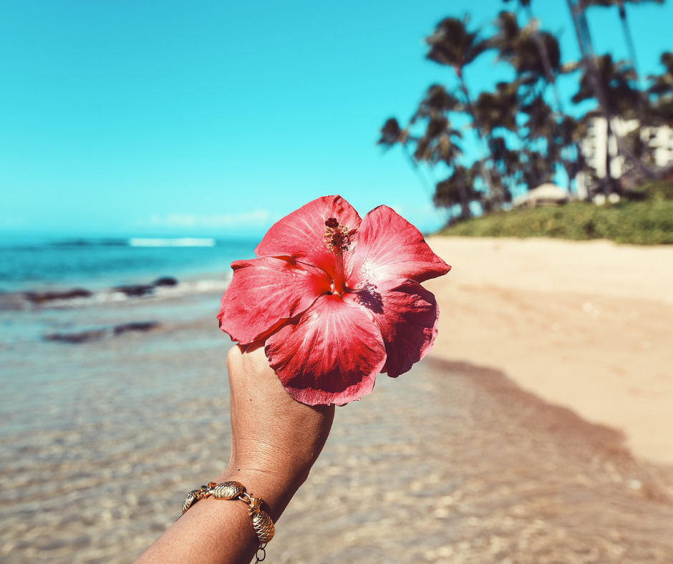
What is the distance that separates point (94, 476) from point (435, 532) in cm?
288

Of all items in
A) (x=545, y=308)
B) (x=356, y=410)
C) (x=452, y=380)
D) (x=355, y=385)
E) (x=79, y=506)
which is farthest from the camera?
(x=545, y=308)

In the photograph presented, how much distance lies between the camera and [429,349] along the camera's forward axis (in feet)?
2.34

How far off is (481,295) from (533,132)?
3266 cm

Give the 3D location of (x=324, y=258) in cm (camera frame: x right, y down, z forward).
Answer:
(-2, -4, 81)

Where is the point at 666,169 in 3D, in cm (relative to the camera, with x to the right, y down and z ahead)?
(1709, -580, 2278)

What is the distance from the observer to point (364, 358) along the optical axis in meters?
0.69

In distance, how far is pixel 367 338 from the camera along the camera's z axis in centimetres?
69

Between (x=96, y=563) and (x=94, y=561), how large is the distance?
3 cm

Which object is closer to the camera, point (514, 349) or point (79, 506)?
point (79, 506)

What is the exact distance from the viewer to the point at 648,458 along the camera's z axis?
3.95 metres

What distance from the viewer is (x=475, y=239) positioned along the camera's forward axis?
69.1 feet

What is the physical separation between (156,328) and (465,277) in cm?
790

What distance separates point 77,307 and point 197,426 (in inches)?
497

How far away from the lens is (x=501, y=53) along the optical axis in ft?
98.5

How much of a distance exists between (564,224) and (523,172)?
40452mm

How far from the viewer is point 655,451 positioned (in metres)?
4.02

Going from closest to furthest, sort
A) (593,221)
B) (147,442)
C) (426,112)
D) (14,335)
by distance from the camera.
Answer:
(147,442) < (14,335) < (593,221) < (426,112)

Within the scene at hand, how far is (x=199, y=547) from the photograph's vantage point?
683 millimetres

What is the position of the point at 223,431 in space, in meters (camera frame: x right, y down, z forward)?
(-1.20, 1.59, 4.68)

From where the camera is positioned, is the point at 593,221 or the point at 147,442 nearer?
the point at 147,442

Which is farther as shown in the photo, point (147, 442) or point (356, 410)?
point (356, 410)

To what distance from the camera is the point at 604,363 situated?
5992mm
